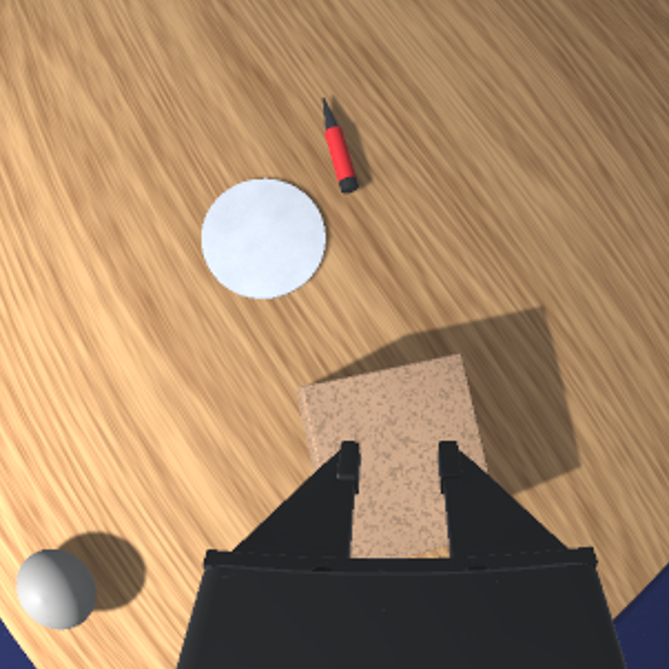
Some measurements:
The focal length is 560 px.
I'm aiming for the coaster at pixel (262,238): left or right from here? Left
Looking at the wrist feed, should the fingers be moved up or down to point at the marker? Up
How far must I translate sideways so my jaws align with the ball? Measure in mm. 215mm to the left
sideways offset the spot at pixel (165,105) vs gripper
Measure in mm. 192mm to the left
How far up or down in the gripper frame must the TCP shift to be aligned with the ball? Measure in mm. 176mm down
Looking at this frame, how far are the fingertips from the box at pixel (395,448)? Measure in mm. About 175mm
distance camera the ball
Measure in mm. About 264mm
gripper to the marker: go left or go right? Left
